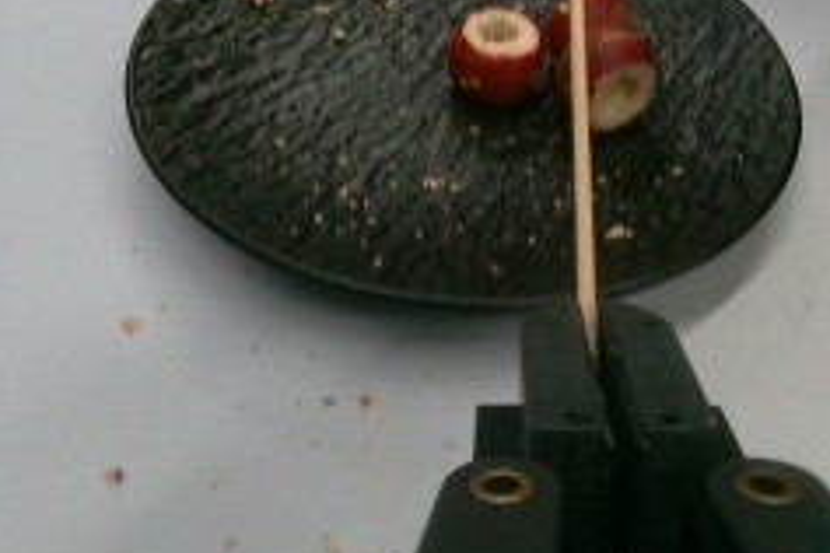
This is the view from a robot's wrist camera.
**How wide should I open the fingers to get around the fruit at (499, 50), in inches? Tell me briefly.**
Somewhere near 1.2 inches.

